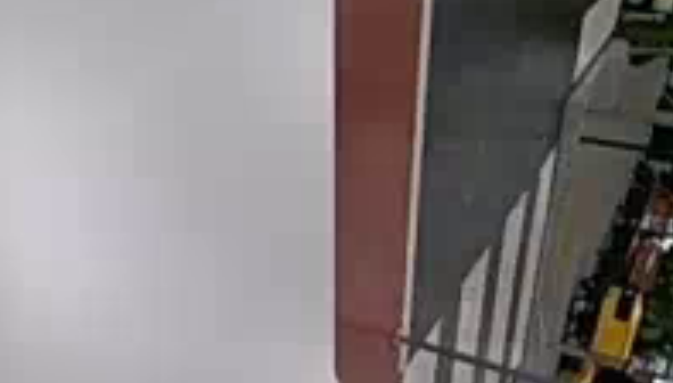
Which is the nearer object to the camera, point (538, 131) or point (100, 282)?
point (100, 282)

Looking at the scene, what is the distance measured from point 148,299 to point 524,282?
631.9 cm

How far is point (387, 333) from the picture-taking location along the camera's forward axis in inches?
142.24

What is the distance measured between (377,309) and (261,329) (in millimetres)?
2989

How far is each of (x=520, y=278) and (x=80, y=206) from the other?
6142 millimetres

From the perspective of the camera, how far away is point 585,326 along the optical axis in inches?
369.66

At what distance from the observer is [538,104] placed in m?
5.494

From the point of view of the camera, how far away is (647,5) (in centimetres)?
825.9

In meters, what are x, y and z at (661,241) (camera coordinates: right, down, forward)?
(3.936, 0.649, 9.968)

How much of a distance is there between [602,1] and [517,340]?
9.904 ft

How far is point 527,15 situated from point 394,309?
2.113 metres

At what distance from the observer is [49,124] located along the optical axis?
11.46 inches

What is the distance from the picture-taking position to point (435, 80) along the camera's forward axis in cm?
346.2

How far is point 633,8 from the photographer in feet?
27.171

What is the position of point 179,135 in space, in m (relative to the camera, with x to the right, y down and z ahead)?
(-0.081, -0.029, 0.375)

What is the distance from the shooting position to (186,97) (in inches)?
14.71

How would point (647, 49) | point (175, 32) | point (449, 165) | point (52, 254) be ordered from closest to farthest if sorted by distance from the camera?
1. point (52, 254)
2. point (175, 32)
3. point (449, 165)
4. point (647, 49)

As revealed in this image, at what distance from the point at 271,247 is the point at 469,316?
15.066 feet

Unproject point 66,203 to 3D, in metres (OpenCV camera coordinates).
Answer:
(-0.117, 0.005, 0.308)

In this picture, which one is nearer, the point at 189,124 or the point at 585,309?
the point at 189,124

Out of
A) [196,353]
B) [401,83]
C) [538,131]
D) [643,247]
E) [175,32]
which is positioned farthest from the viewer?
[643,247]

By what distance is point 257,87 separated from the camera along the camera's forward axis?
0.437m
